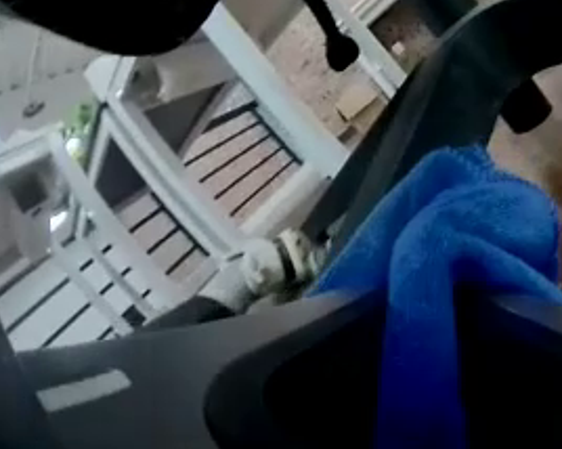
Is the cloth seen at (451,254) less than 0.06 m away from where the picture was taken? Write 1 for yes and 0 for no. 0
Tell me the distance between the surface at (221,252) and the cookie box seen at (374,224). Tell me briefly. I can't find the cookie box in this picture.
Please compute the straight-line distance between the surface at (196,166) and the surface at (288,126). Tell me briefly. Best guess: 2.2 m.
